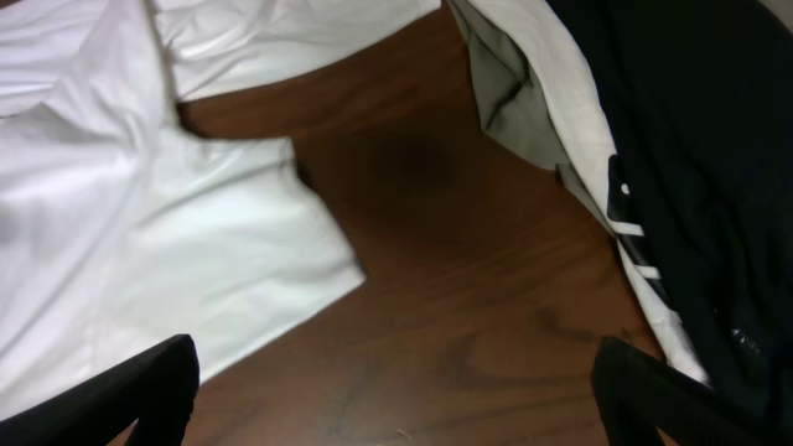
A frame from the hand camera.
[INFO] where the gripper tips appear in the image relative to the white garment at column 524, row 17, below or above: Below
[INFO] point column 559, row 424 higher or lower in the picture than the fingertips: Lower
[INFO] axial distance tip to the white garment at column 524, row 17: 266 millimeters
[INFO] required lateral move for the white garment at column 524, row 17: Right
